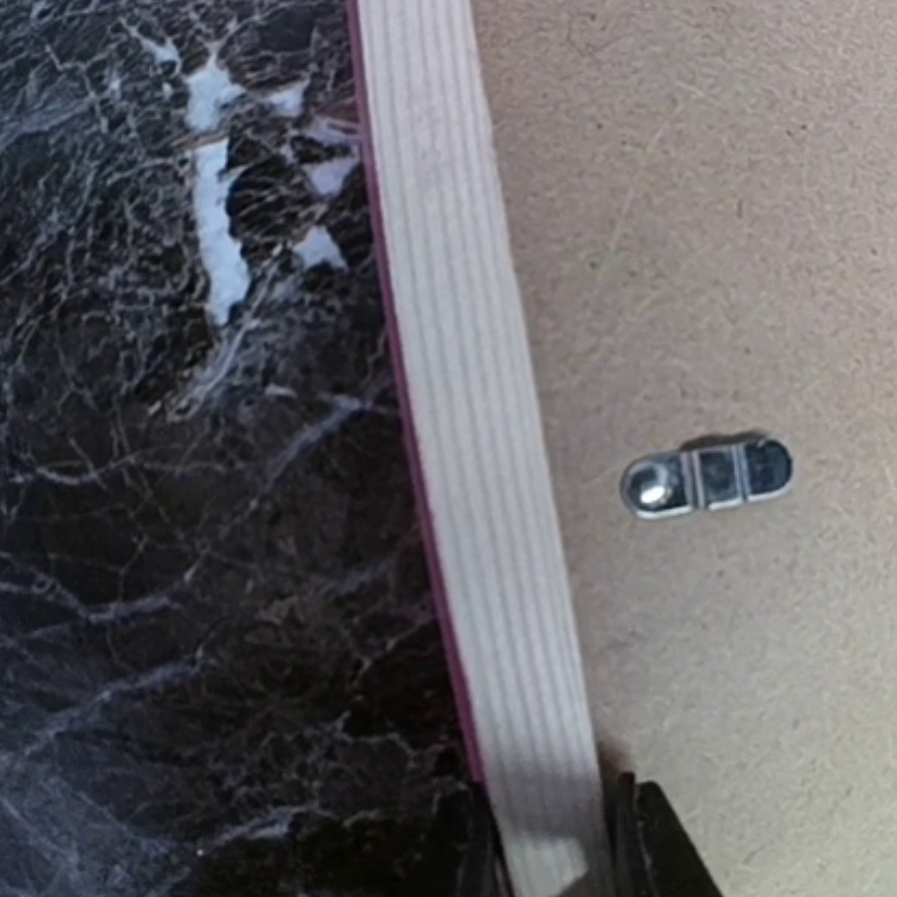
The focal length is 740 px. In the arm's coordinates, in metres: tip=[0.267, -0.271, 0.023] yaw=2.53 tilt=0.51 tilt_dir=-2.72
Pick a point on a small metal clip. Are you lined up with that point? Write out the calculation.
Small metal clip: at (709, 475)
Going straight down, the gripper lands at: (547, 803)
Error right in the image ≈ 0.023 m
Error up in the image ≈ 0.047 m
Image right, in the arm's axes = (cos(yaw), sin(yaw)) = (cos(2.53), sin(2.53)) = (-0.819, 0.574)
Image up, in the arm's axes = (-sin(yaw), cos(yaw)) = (-0.574, -0.819)
Move = error right * image right + error up * image up = 0.023 * (-0.819, 0.574) + 0.047 * (-0.574, -0.819) = (-0.046, -0.025) m
New position = tip + move = (0.267, -0.271) + (-0.046, -0.025) = (0.221, -0.296) m
Length of the move = sqrt((-0.046)^2 + (-0.025)^2) = 0.052 m
Lined up (within 0.02 m)? 0.052 >= 0.02, so no
